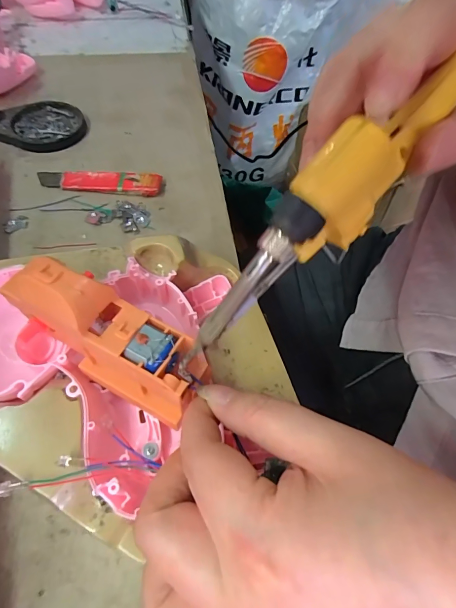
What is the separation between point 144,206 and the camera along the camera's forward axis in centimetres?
30.2

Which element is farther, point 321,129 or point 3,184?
point 3,184

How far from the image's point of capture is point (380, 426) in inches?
9.85

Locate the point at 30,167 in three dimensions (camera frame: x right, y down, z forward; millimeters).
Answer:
(-175, -122, 325)

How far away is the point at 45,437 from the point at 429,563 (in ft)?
0.48

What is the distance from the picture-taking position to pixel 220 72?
684 millimetres

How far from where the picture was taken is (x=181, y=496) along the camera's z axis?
12.8cm

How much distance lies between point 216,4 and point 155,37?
242 mm

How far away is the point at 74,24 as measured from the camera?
475 millimetres

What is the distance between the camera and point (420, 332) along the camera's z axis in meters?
0.20

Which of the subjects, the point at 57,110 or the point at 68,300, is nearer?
the point at 68,300

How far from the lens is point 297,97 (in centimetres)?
75.7

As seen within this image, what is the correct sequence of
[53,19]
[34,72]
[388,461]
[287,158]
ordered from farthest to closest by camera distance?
[287,158] > [53,19] > [34,72] > [388,461]

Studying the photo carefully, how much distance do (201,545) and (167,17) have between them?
1.955ft

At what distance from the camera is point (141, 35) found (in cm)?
46.3

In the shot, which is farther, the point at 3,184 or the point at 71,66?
the point at 71,66

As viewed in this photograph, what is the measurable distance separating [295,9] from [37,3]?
387mm

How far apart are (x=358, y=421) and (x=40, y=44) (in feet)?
1.82

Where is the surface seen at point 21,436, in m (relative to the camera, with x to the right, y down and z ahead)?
(-0.089, 0.057, 0.157)

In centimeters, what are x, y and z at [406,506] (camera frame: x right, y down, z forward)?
(5.0, 5.7, 10.3)

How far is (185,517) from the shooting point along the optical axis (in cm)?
11.9

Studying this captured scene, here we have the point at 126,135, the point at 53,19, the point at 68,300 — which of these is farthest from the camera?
the point at 53,19

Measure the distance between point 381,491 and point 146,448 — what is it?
10.4 cm
